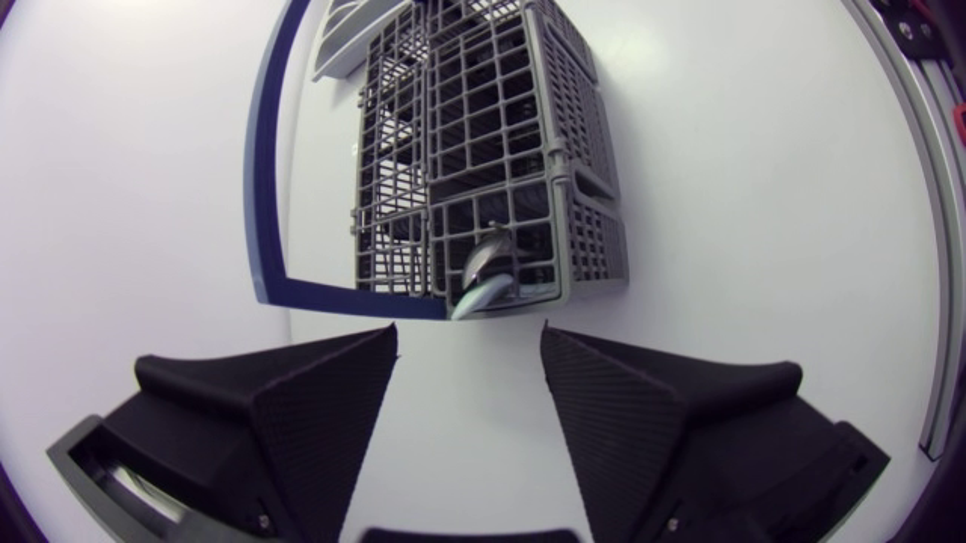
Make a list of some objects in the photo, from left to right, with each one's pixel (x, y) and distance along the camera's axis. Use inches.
blue rectangular frame: [273, 285]; 4.1 in
gray plastic cutlery basket: [480, 118]; 6.6 in
metal spoon: [500, 243]; 5.6 in

